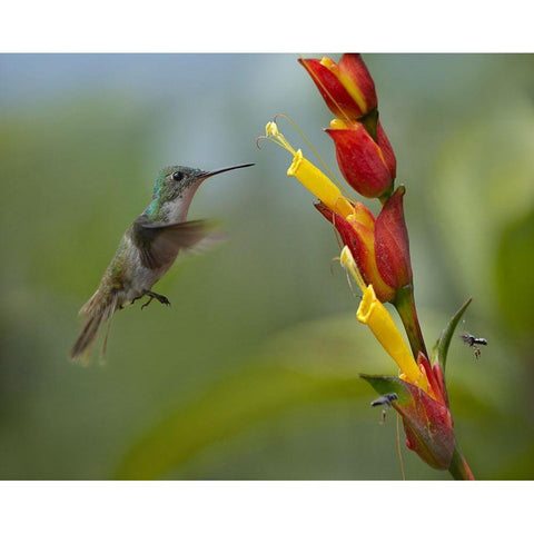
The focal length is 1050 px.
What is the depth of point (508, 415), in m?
0.456
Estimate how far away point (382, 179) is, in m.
0.302
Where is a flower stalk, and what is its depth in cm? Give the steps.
Location: (379, 257)
Endpoints: (323, 60), (456, 477)
Apparent size = √((456 - 323)² + (477 - 60)²) = 438 px
Actual size ≈ 12.7 cm
Distance = focal length · actual size / apparent size = 1050 · 12.7 / 438 = 30.4 cm
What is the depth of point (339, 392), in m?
0.436
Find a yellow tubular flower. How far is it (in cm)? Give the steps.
Location: (385, 328)
Endpoints: (342, 251), (433, 397)
Apparent size = √((433 - 342)² + (397 - 251)²) = 172 px
Actual size ≈ 5.1 cm
Distance = focal length · actual size / apparent size = 1050 · 5.1 / 172 = 31.1 cm
